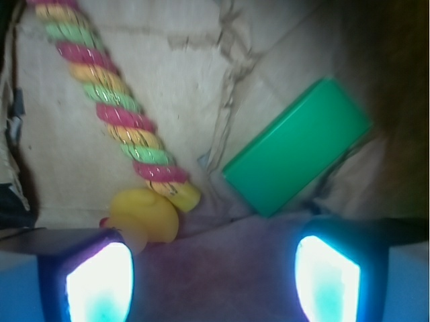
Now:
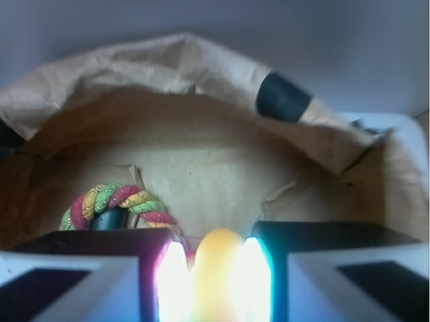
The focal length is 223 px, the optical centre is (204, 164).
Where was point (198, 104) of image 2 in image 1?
out of view
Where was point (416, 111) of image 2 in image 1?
out of view
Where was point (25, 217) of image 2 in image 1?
out of view
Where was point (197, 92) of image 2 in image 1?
out of view
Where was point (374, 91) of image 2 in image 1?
out of view
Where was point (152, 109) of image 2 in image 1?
out of view
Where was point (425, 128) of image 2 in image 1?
out of view
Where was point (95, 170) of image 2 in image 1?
out of view
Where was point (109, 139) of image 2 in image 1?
out of view
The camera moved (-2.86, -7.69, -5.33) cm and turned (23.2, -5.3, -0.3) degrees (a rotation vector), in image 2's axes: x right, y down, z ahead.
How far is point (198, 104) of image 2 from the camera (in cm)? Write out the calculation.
In image 1: out of view, so can't triangulate
Depth by eye ~ 16.4 cm
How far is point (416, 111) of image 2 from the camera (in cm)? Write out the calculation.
In image 1: out of view, so can't triangulate
Depth by eye ~ 16.9 cm
